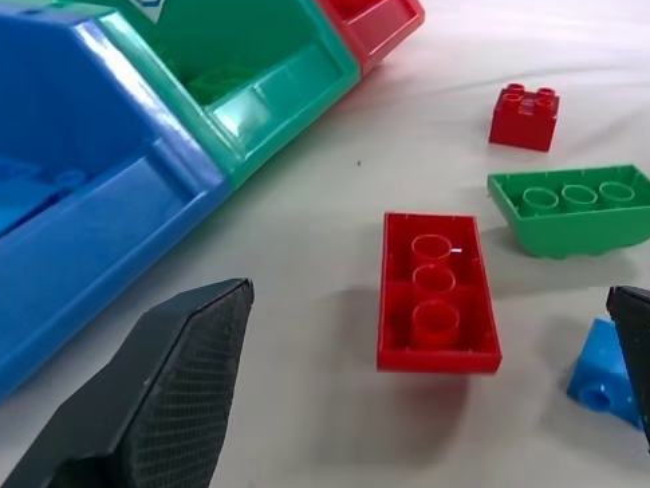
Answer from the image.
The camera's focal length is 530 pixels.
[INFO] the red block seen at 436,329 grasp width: 3.1 cm.
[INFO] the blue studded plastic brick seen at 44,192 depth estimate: 17.4 cm.
